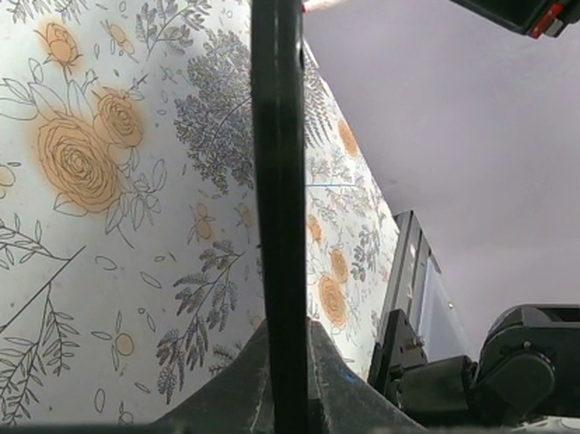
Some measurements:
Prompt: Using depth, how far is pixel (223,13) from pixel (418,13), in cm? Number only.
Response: 24.0

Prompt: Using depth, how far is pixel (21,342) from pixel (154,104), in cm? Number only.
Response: 15.2

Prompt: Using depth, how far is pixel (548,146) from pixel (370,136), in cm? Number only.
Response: 19.1

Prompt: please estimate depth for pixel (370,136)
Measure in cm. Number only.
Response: 62.9

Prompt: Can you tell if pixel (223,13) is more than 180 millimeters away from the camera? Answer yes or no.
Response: yes

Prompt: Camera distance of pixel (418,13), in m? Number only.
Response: 0.560

